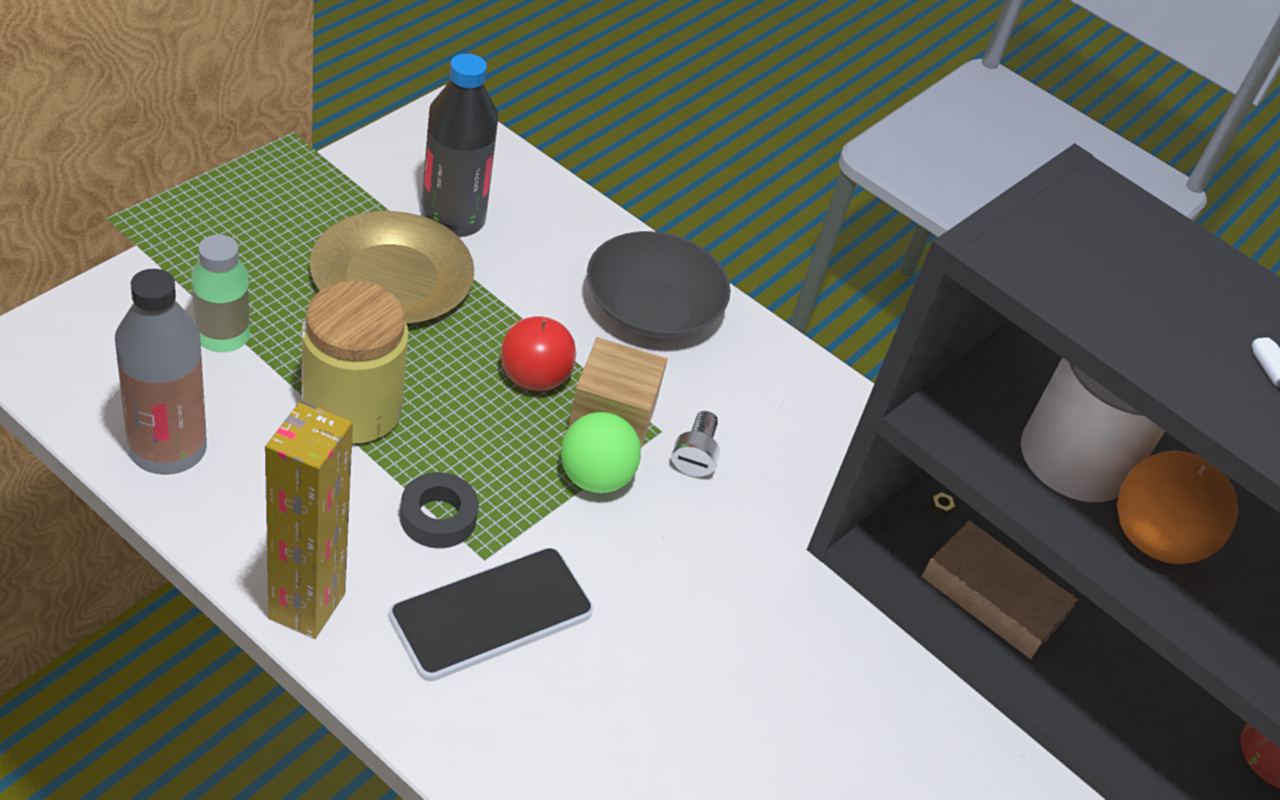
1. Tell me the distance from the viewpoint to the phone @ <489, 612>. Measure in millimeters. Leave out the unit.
1138
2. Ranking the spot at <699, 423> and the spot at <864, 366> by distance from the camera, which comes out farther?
spot at <864, 366>
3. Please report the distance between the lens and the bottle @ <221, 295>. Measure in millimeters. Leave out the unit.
1226
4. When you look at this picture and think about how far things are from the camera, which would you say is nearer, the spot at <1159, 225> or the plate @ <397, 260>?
spot at <1159, 225>
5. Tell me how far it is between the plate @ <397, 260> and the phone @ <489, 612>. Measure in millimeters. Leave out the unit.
383
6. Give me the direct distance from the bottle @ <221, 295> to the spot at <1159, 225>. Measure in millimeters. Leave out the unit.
709
